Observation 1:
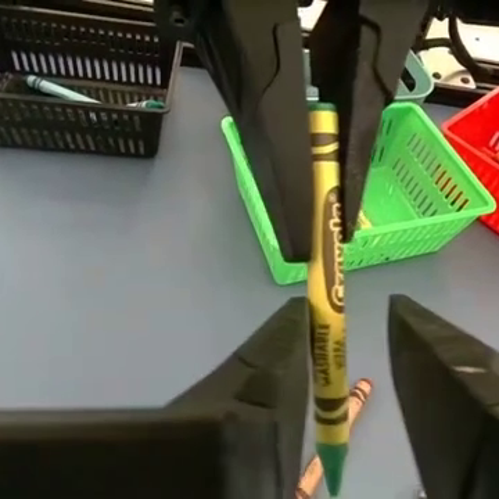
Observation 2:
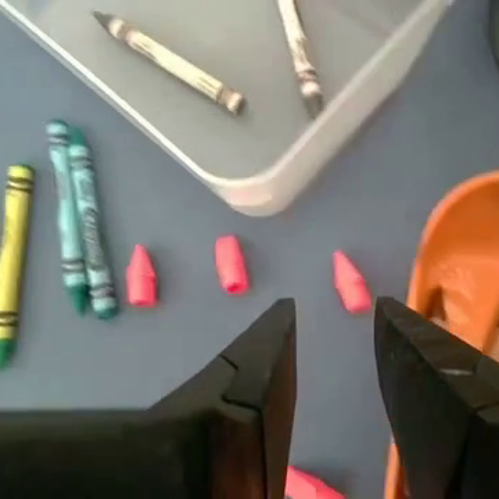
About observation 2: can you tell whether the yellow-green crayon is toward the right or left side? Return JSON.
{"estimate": "left"}
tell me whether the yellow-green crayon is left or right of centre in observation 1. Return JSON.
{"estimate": "right"}
